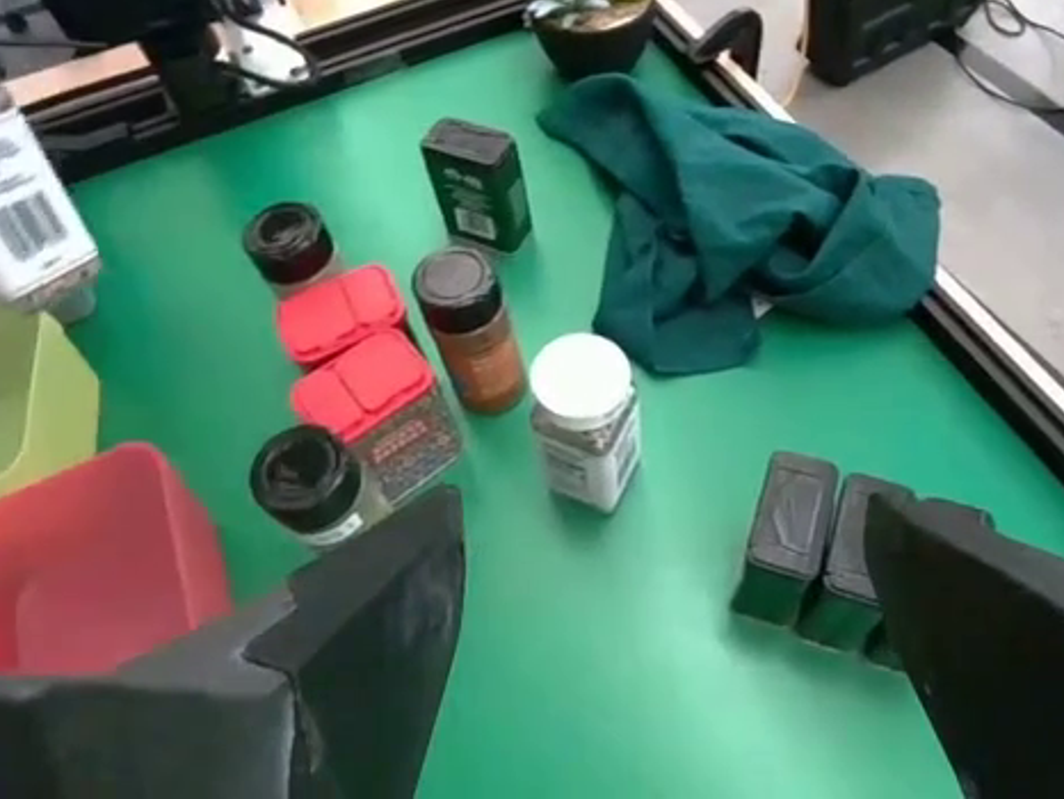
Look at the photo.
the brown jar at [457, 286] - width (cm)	4.2
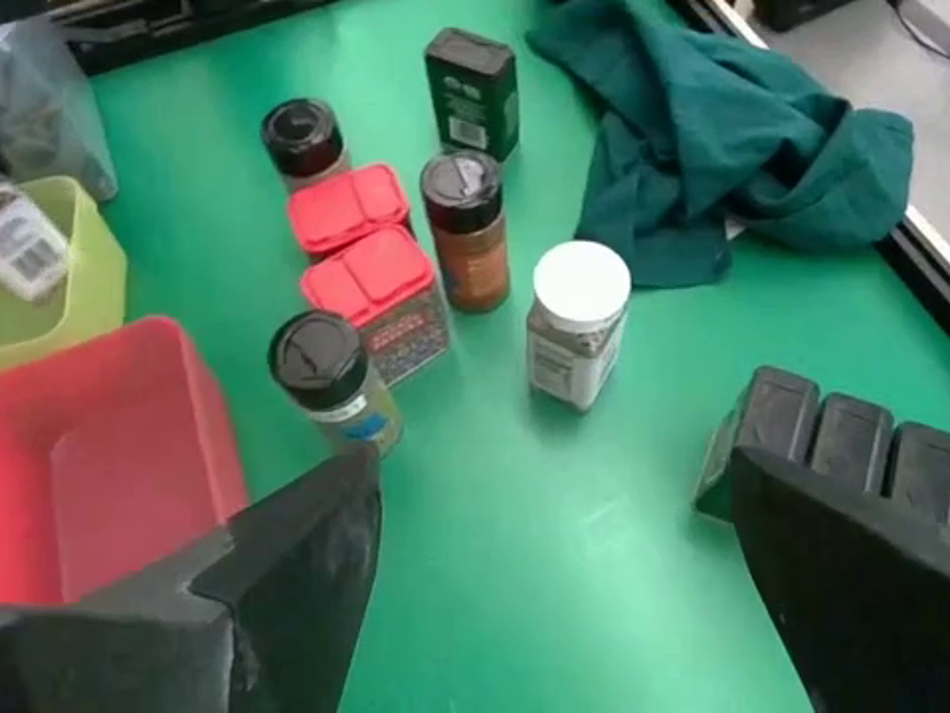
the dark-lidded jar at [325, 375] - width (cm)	4.0
